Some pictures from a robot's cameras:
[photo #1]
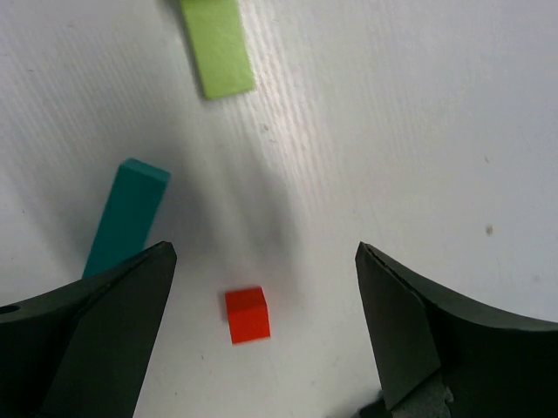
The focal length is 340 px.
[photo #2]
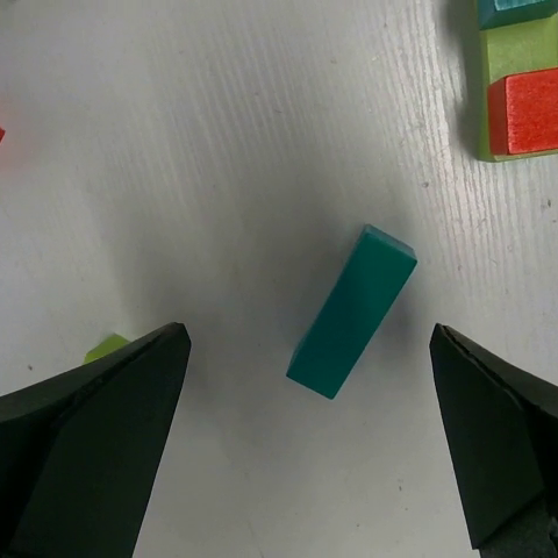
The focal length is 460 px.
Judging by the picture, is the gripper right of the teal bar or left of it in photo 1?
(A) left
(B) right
(B) right
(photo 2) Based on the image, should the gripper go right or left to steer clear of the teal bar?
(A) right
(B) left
(B) left
